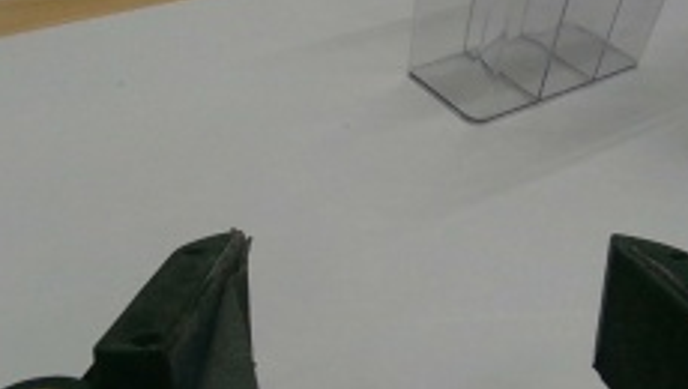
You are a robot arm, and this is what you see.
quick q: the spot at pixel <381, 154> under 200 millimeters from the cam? no
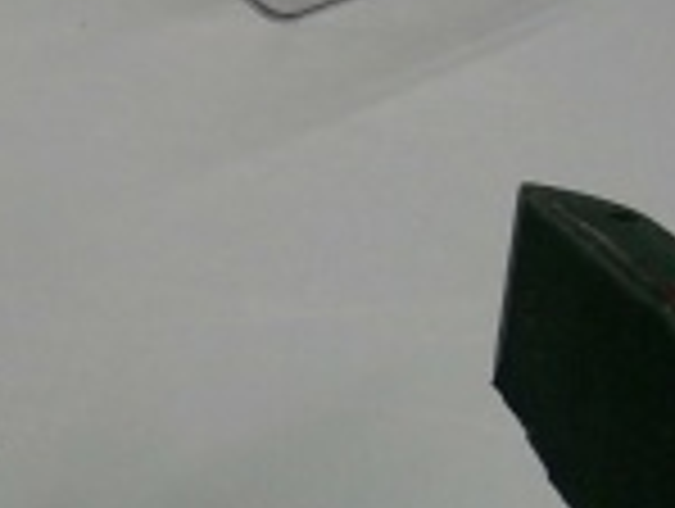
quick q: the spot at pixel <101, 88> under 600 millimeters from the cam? yes
